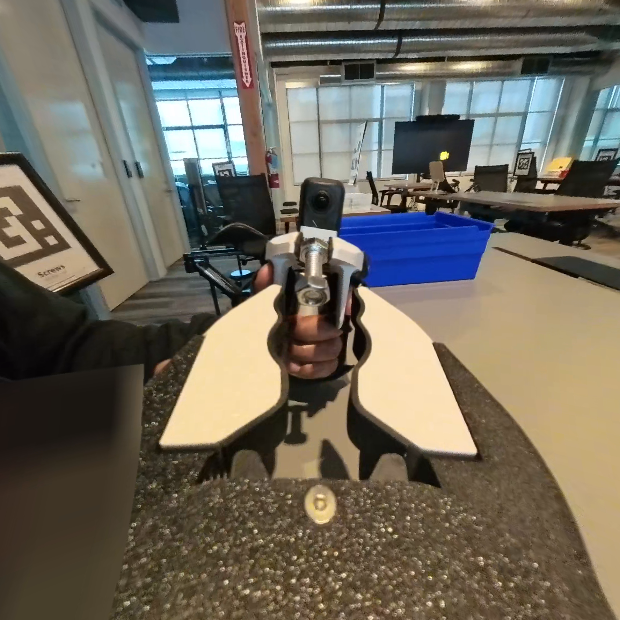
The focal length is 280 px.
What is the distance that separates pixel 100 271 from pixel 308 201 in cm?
69.8

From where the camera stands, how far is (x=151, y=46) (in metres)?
3.359

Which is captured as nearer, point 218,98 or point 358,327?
point 358,327

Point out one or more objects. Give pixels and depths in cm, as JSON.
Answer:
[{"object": "grey table", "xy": [527, 352], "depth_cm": 31.2}, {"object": "threaded bolt", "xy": [311, 267], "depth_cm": 15.2}, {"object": "dark sleeve", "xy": [73, 334], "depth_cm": 32.5}, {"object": "framed marker sign", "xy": [26, 225], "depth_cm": 61.7}, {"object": "blue bin", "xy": [418, 250], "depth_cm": 48.3}, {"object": "hex nut", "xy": [312, 295], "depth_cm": 14.5}]

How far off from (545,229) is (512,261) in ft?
7.684

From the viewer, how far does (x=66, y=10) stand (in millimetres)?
2223

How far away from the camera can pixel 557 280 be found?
1.617 ft

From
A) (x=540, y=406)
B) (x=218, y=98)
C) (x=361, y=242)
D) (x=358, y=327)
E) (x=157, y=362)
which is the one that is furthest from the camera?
(x=218, y=98)

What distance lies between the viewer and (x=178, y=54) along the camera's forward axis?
11.225ft

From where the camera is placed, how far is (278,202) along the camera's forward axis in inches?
173.00

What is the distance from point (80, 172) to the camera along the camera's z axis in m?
2.223

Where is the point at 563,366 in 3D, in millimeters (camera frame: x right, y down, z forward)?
(267, 58, 288)

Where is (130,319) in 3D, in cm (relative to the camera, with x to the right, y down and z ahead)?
(-141.1, 6.9, 227.0)

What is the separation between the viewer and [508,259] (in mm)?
620

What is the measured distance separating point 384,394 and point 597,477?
0.747ft

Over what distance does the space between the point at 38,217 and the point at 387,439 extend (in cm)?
87.6

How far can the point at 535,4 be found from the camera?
3557 mm

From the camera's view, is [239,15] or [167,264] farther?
[167,264]
